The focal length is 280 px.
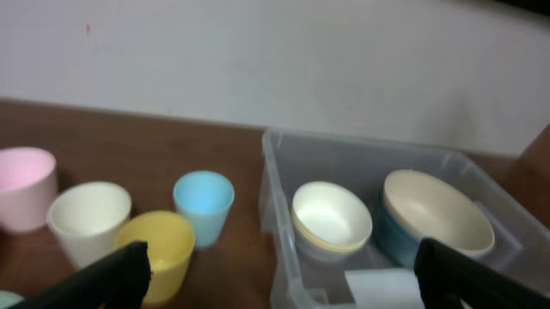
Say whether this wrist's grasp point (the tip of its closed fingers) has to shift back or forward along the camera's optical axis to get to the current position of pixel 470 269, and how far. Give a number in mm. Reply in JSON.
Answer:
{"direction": "back", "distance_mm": 26}

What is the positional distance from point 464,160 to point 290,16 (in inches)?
16.27

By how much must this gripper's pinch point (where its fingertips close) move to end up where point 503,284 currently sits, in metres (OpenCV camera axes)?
(0.052, -0.005, -0.033)

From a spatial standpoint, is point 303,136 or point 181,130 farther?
point 181,130

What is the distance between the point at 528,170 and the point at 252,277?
3.107 ft

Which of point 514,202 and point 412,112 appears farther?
point 412,112

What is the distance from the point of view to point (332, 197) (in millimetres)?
453

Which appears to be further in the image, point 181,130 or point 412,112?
point 412,112

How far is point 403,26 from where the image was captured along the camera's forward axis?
0.583 m

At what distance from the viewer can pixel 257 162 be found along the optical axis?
0.573 meters

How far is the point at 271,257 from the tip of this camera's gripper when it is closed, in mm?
328

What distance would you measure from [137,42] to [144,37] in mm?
19

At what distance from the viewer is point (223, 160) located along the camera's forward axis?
0.552 m

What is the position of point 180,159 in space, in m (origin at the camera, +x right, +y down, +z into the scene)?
(-0.181, 0.008, 0.522)

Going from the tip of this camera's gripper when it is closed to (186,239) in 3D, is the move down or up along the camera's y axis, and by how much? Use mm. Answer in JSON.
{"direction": "down", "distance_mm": 62}

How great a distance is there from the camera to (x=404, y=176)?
48.2cm

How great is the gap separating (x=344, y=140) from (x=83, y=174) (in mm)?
419

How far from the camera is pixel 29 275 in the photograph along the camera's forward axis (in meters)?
0.308

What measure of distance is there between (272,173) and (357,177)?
0.224m

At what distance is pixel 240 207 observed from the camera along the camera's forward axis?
0.465m

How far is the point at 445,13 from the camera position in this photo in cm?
57.7

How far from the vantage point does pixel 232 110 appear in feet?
2.110

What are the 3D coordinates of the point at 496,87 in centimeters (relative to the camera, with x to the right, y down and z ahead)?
(56.8, -17.6, 71.3)

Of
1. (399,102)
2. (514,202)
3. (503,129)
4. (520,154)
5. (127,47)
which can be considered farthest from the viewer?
(520,154)

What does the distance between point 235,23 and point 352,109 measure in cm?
34.0

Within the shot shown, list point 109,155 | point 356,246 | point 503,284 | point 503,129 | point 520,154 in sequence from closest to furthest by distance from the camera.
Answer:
point 503,284, point 356,246, point 109,155, point 503,129, point 520,154

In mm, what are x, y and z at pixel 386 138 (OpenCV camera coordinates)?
(301, -45, 764)
